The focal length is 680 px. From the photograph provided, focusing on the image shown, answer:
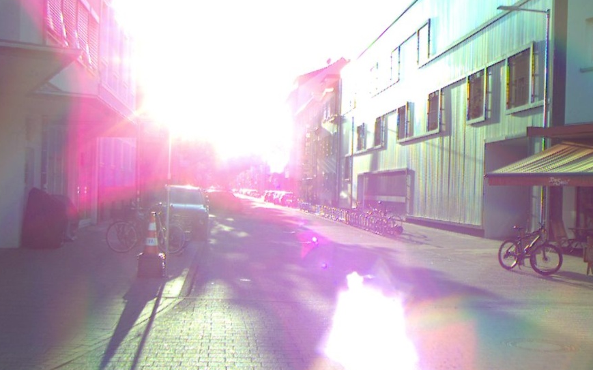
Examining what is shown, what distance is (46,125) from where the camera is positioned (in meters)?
16.9

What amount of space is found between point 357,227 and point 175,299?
891 inches

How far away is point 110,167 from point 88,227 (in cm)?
607

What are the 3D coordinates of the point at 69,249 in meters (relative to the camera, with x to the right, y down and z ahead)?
(-4.94, 1.36, 14.61)

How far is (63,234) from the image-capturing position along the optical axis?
1506 cm

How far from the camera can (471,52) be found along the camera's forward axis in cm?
2852

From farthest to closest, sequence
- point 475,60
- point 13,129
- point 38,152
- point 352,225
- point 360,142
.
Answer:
point 360,142 > point 352,225 > point 475,60 > point 38,152 > point 13,129

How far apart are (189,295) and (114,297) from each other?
1.08m

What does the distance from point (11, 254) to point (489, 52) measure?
19.6 m

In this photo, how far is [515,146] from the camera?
27.0 metres

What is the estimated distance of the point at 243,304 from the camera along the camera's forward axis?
9174mm

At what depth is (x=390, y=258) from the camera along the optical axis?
17.5 meters

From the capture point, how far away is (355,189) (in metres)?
52.1

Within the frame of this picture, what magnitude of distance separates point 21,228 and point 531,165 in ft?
41.9

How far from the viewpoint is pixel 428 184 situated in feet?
111

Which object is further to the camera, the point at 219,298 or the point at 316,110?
the point at 316,110

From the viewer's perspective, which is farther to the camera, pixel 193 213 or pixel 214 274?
pixel 193 213

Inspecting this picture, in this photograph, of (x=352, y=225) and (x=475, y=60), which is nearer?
(x=475, y=60)

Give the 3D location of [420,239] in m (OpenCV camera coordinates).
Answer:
(4.48, 1.92, 24.65)

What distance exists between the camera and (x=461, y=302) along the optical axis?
10.5 metres

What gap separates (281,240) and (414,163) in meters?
15.4

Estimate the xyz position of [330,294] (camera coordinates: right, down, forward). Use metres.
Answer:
(0.54, 1.68, 10.74)

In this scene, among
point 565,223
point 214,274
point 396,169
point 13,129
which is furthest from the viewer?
point 396,169
